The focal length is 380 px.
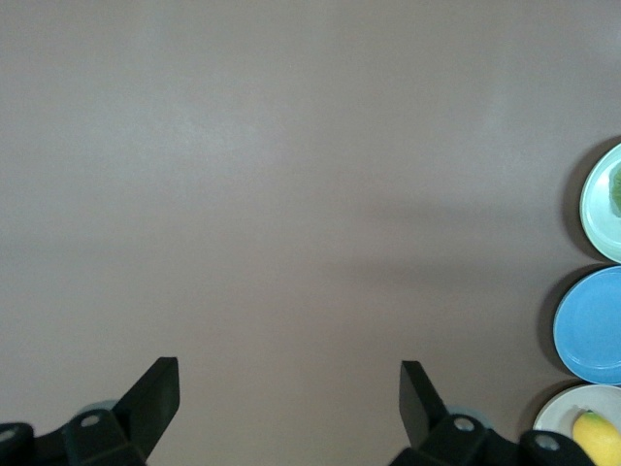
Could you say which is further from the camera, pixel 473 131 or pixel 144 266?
pixel 144 266

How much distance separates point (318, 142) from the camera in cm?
56.0

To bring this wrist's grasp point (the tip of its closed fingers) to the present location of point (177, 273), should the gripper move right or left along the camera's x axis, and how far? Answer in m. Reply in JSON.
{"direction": "left", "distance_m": 0.206}

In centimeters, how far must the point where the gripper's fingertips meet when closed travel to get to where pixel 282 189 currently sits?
43.1

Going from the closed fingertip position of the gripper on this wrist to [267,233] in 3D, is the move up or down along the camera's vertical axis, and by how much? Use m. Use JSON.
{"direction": "up", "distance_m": 0.068}

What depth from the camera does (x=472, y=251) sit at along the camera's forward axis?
58.7cm

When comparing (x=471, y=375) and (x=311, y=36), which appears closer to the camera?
(x=311, y=36)

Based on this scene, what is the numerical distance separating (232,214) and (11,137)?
1.141ft

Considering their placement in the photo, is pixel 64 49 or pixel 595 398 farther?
pixel 595 398

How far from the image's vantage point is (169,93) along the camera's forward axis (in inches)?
21.58

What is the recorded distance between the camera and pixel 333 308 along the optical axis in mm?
603

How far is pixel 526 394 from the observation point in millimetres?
628

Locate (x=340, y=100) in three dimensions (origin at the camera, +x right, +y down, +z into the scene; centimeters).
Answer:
(3.9, -20.0, 55.0)

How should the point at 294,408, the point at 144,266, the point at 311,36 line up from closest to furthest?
the point at 311,36 → the point at 144,266 → the point at 294,408

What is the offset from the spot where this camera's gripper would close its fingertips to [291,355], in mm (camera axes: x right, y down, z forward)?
(-26, 133, 453)

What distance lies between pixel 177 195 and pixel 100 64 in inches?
8.47

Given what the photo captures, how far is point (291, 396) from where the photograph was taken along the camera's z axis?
0.63m

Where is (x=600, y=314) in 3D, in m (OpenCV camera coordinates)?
(0.456, 0.122, 0.593)

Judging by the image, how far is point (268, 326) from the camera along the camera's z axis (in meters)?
0.61

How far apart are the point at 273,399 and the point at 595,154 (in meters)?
0.64

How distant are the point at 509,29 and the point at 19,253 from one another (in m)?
0.81

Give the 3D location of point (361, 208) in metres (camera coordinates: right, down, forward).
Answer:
(0.073, -0.044, 0.576)

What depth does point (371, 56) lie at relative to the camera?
21.23 inches

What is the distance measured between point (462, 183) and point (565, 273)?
0.737 feet

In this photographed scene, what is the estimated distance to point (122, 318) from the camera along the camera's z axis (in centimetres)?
60.7

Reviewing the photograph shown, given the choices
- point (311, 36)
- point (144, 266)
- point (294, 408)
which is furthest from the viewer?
point (294, 408)

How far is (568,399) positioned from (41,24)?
992 mm
